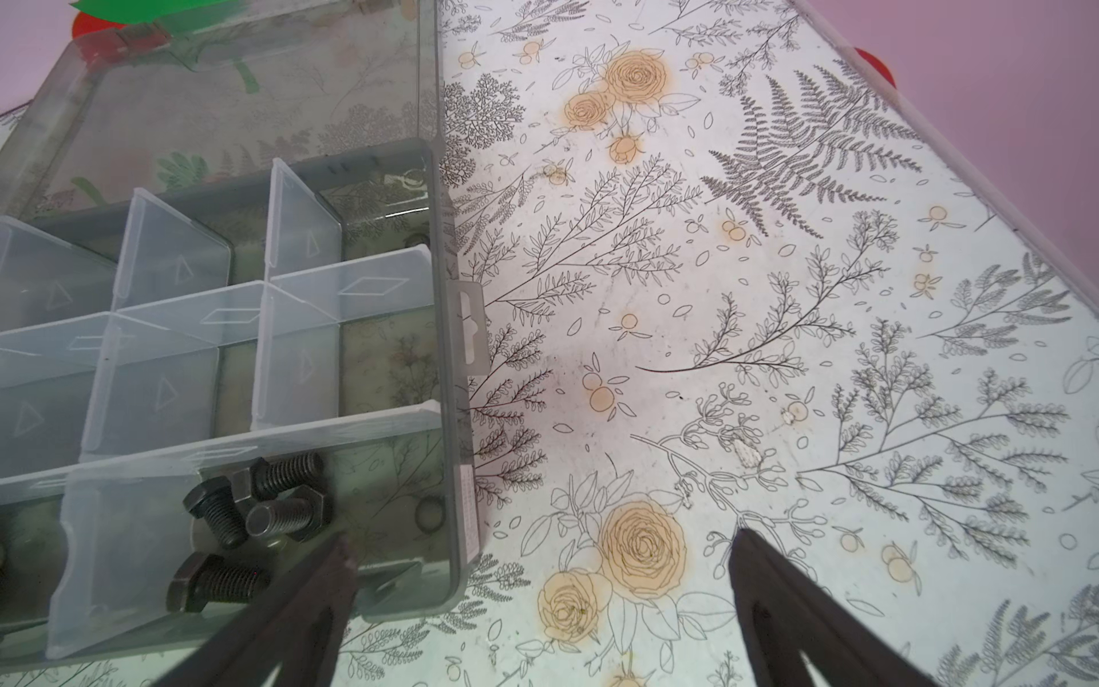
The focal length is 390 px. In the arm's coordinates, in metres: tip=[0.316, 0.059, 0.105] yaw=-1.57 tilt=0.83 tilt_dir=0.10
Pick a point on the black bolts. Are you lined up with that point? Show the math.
Black bolts: pixel (256, 523)
Spot straight below the gripper: (567, 527)
Gap right in the image ≈ -0.128 m
Gap up in the image ≈ 0.002 m
Image right, in the arm's axes = (cos(yaw), sin(yaw)) = (cos(-1.57), sin(-1.57)) = (0.001, -1.000)
Image up, in the arm's axes = (-sin(yaw), cos(yaw)) = (1.000, 0.001)
Move = gap right × image right + gap up × image up = -0.128 × (0.001, -1.000) + 0.002 × (1.000, 0.001) = (0.002, 0.128) m
New position = tip + move = (0.316, 0.059) + (0.002, 0.128) = (0.318, 0.187) m
Length of the move = √(0.002² + 0.128²) = 0.128 m
Lined up (within 0.02 m)? 0.128 ≥ 0.02, so no
